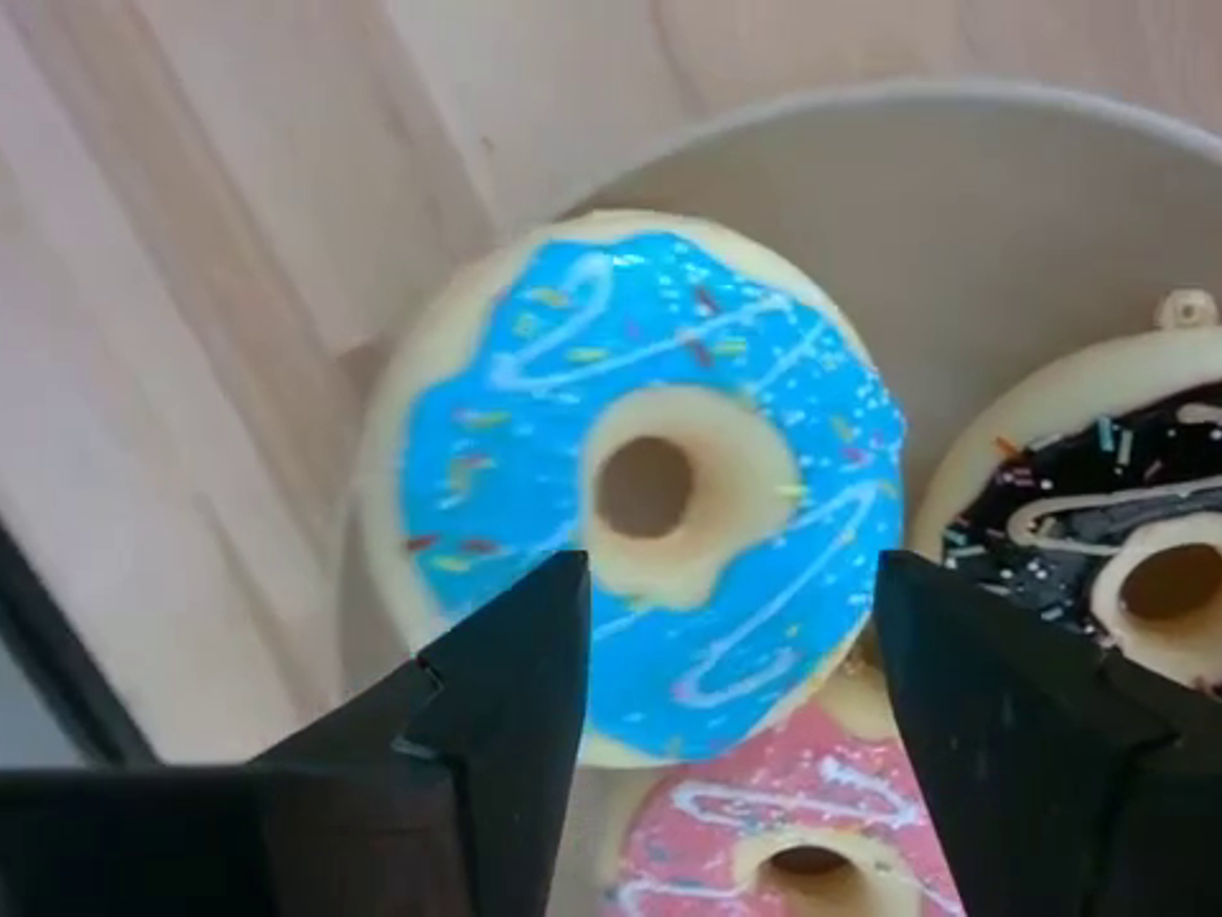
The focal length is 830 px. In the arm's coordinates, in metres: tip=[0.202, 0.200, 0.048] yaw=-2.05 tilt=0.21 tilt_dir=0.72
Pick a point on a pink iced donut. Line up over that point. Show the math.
Pink iced donut: at (790, 841)
Going straight down, the gripper lands at: (762, 550)
Gap right in the image ≈ 0.007 m
Gap up in the image ≈ -0.058 m
Image right, in the arm's axes = (cos(yaw), sin(yaw)) = (cos(-2.05), sin(-2.05)) = (-0.461, -0.887)
Image up, in the arm's axes = (-sin(yaw), cos(yaw)) = (0.887, -0.461)
Move = gap right × image right + gap up × image up = 0.007 × (-0.461, -0.887) + (-0.058) × (0.887, -0.461) = (-0.055, 0.021) m
Target = tip + move = (0.202, 0.200) + (-0.055, 0.021) = (0.147, 0.221) m
Length of the move = √((-0.055)² + 0.021²) = 0.059 m
Lined up before the move (within 0.02 m)? 0.059 ≥ 0.02, so no
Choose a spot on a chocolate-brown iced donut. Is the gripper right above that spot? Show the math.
Chocolate-brown iced donut: at (1210, 576)
Going straight down, the gripper lands at: (762, 550)
Gap right in the image ≈ 0.069 m
Gap up in the image ≈ -0.007 m
Image right, in the arm's axes = (cos(yaw), sin(yaw)) = (cos(-2.05), sin(-2.05)) = (-0.461, -0.887)
Image up, in the arm's axes = (-sin(yaw), cos(yaw)) = (0.887, -0.461)
Move = gap right × image right + gap up × image up = 0.069 × (-0.461, -0.887) + (-0.007) × (0.887, -0.461) = (-0.038, -0.058) m
Target = tip + move = (0.202, 0.200) + (-0.038, -0.058) = (0.164, 0.142) m
Length of the move = √((-0.038)² + (-0.058)²) = 0.069 m
Lined up (within 0.02 m)? 0.069 ≥ 0.02, so no
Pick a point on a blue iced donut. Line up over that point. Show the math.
Blue iced donut: at (625, 487)
Going straight down, the gripper lands at: (762, 550)
Gap right in the image ≈ -0.022 m
Gap up in the image ≈ 0.006 m
Image right, in the arm's axes = (cos(yaw), sin(yaw)) = (cos(-2.05), sin(-2.05)) = (-0.461, -0.887)
Image up, in the arm's axes = (-sin(yaw), cos(yaw)) = (0.887, -0.461)
Move = gap right × image right + gap up × image up = -0.022 × (-0.461, -0.887) + 0.006 × (0.887, -0.461) = (0.015, 0.017) m
Target = tip + move = (0.202, 0.200) + (0.015, 0.017) = (0.217, 0.217) m
Length of the move = √(0.015² + 0.017²) = 0.023 m
Lined up before the move (within 0.02 m)? 0.023 ≥ 0.02, so no
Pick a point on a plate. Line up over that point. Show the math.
Plate: at (1187, 179)
Going straight down, the gripper lands at: (762, 550)
Gap right in the image ≈ 0.057 m
Gap up in the image ≈ 0.053 m
Image right, in the arm's axes = (cos(yaw), sin(yaw)) = (cos(-2.05), sin(-2.05)) = (-0.461, -0.887)
Image up, in the arm's axes = (-sin(yaw), cos(yaw)) = (0.887, -0.461)
Move = gap right × image right + gap up × image up = 0.057 × (-0.461, -0.887) + 0.053 × (0.887, -0.461) = (0.021, -0.075) m
Target = tip + move = (0.202, 0.200) + (0.021, -0.075) = (0.223, 0.125) m
Length of the move = √(0.021² + (-0.075)²) = 0.078 m
Lined up before the move (within 0.02 m)? 0.078 ≥ 0.02, so no
